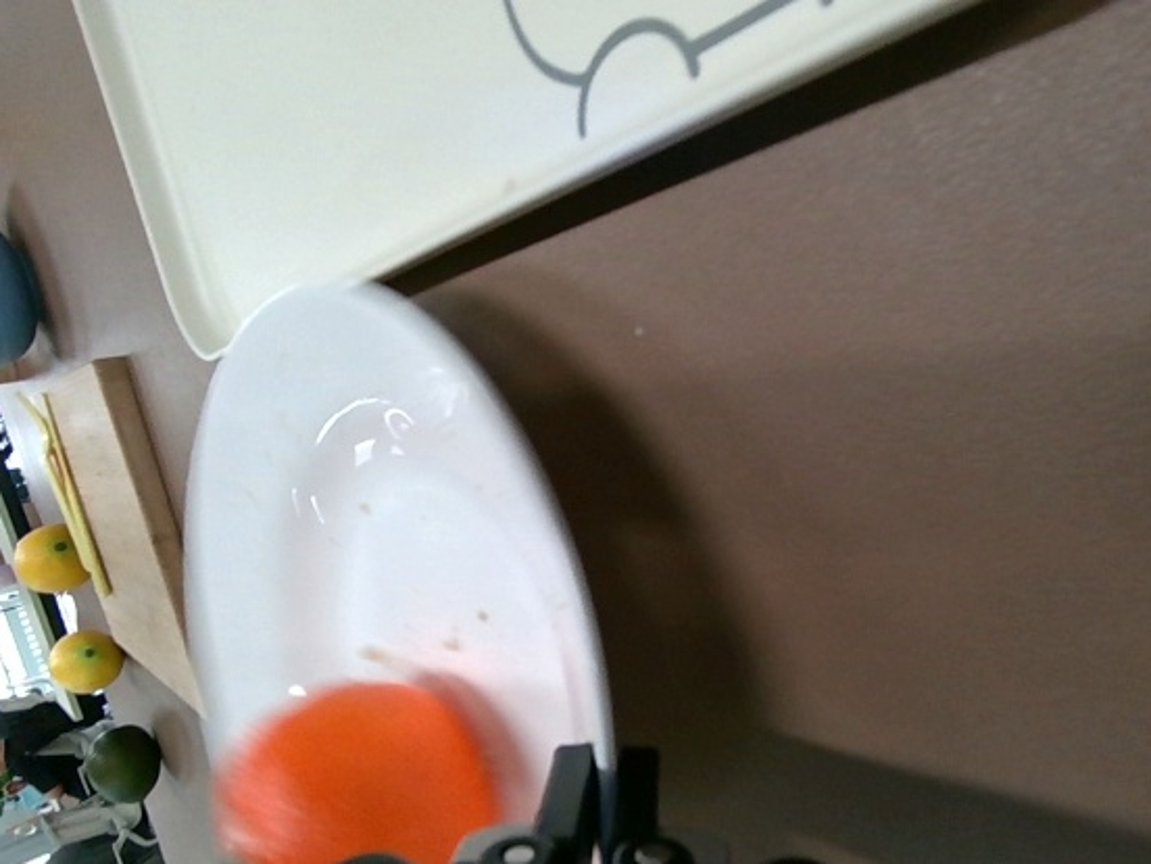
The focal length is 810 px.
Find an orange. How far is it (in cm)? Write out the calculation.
Position in the image: (370, 766)
Edge pixels: (215, 799), (488, 770)
Size in the image = √((488 - 215)² + (799 - 770)²) = 275 px
Real size ≈ 7.0 cm
Distance = focal length · real size / size in the image = 810 · 7.0 / 275 = 20.6 cm
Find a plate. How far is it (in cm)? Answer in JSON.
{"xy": [378, 537], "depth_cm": 24.0}
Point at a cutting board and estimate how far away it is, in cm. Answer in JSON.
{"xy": [96, 408], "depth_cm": 50.3}
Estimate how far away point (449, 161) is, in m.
0.18
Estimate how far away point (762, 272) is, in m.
0.13
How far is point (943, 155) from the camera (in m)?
0.11
